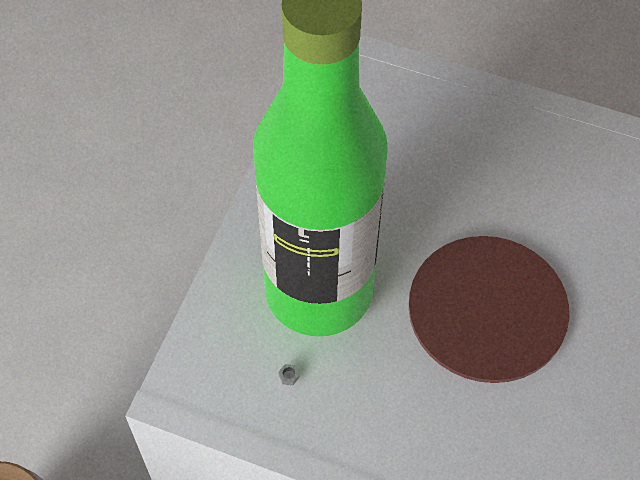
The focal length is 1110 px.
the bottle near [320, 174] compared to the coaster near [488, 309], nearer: the bottle
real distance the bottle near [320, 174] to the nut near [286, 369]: 15 centimetres
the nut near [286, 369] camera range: 59 centimetres
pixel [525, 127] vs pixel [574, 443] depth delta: 10 centimetres
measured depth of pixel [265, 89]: 104 centimetres
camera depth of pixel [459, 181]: 65 centimetres
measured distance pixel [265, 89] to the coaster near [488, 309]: 49 centimetres
